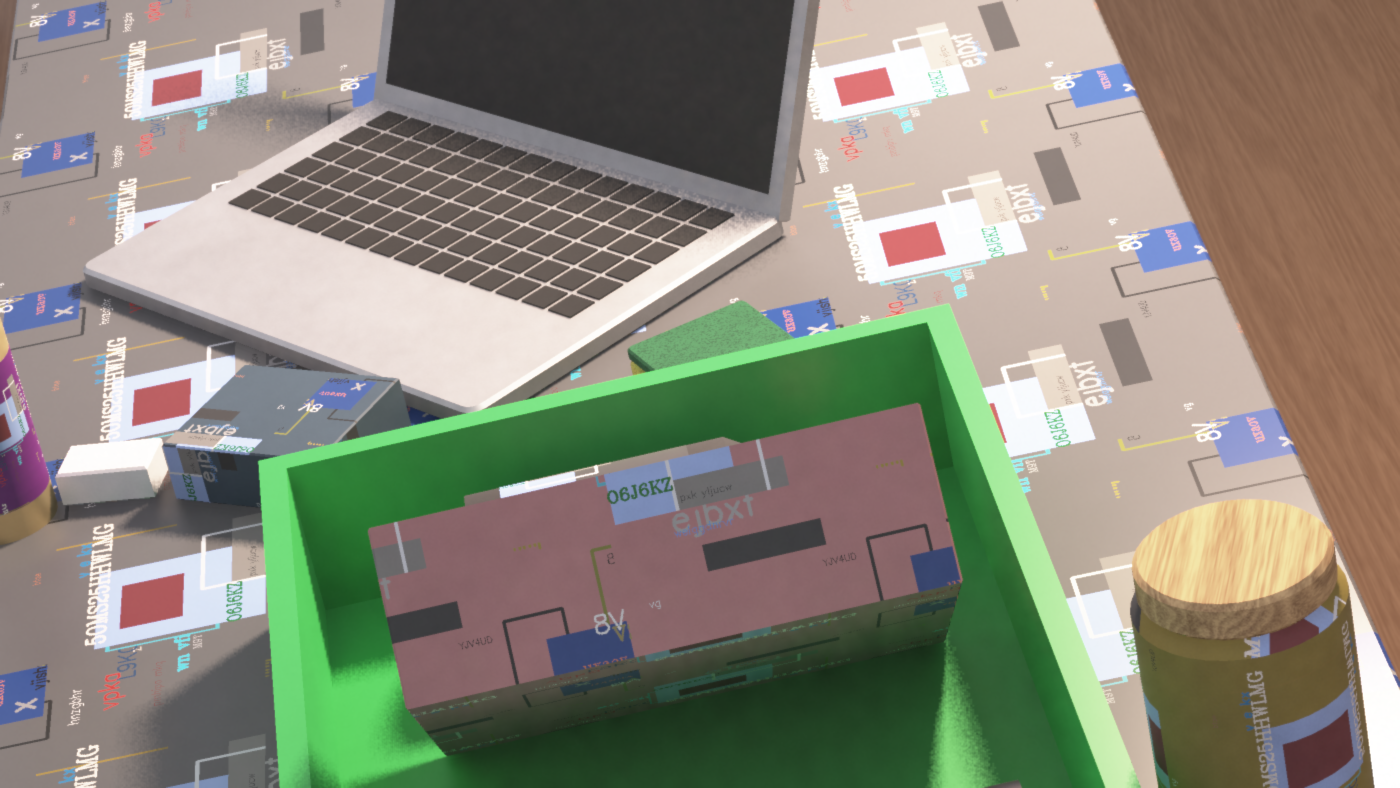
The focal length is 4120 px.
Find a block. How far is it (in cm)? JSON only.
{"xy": [112, 472], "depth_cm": 188.4}
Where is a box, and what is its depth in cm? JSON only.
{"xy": [669, 581], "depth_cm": 149.3}
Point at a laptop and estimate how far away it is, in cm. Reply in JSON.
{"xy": [499, 195], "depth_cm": 206.5}
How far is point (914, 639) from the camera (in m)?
1.627
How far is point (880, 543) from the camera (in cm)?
149.4
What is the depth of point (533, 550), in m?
1.496
